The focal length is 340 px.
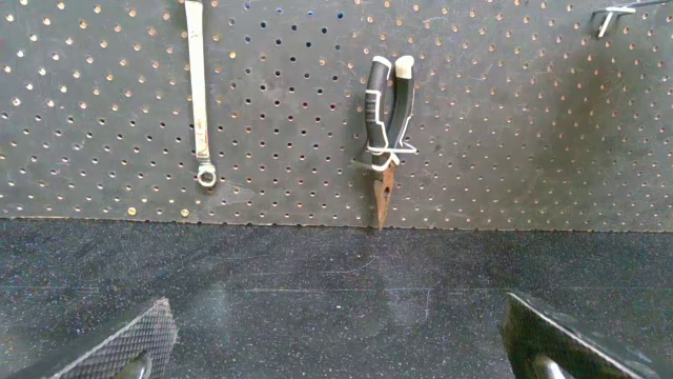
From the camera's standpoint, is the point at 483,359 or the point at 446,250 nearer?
the point at 483,359

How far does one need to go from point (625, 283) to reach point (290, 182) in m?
0.355

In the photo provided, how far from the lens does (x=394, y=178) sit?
0.359 m

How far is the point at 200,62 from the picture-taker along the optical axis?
0.287 meters

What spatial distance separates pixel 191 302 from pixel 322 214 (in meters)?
0.154

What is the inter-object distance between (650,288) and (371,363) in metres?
0.309

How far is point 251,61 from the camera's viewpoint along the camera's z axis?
0.968ft

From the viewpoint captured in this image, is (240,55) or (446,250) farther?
(446,250)

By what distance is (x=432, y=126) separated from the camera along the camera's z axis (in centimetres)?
33.7

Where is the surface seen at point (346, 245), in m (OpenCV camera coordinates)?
(0.017, 0.057, 0.351)

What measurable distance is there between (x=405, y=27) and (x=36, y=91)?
0.320 meters

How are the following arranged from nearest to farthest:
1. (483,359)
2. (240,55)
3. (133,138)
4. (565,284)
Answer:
(483,359), (240,55), (133,138), (565,284)

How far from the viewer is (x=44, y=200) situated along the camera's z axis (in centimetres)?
32.9

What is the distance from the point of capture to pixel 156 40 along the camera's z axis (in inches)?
11.02

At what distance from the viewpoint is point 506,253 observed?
1.204 feet

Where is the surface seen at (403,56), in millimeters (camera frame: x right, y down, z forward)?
(66, -120, 304)

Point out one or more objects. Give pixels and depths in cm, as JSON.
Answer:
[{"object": "wrench", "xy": [197, 95], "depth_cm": 29.8}]

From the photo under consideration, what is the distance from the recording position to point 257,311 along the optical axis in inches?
10.70
